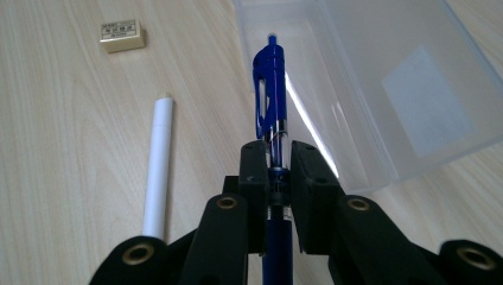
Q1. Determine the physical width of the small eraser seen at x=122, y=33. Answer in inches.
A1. around 0.9 inches

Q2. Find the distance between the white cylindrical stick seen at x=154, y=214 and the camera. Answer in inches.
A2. around 6.1 inches

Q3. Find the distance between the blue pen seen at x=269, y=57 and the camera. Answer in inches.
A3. around 4.2 inches

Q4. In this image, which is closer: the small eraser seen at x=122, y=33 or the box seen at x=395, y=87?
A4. the box

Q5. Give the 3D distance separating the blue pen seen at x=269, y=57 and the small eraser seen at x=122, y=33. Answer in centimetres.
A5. around 16.3 centimetres

